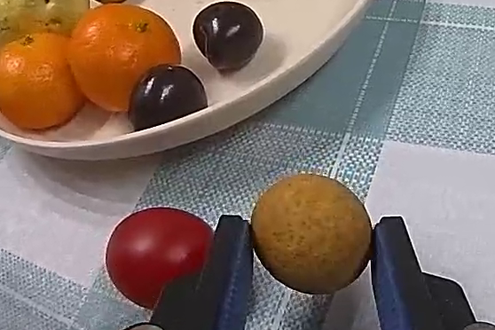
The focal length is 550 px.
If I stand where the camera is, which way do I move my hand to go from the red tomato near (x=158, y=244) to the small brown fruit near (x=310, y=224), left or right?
Right.
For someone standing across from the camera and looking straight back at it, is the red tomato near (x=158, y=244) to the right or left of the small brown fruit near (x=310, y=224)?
Right.
